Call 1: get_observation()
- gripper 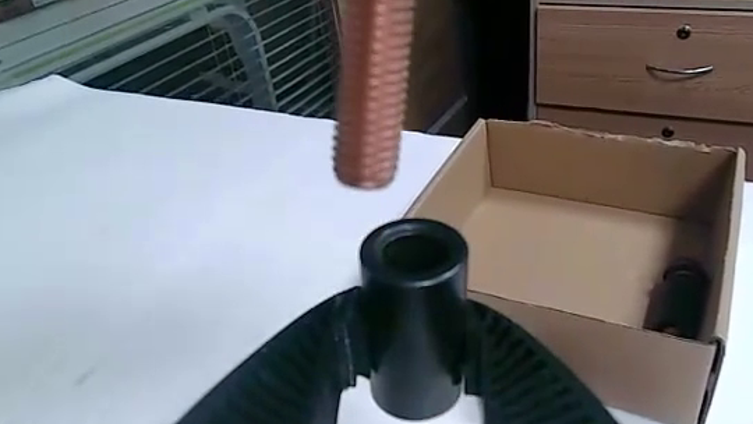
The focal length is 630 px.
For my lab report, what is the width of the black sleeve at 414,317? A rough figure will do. 2 centimeters.
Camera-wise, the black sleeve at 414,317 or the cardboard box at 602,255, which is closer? The black sleeve.
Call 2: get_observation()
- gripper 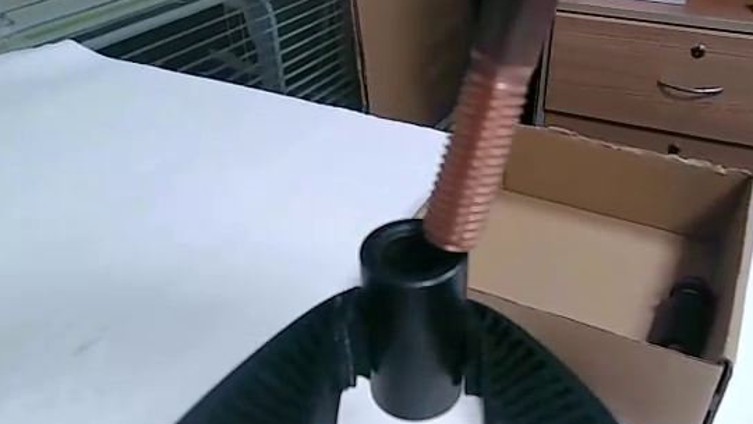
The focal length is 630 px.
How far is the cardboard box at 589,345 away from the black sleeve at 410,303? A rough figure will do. 17 centimeters.
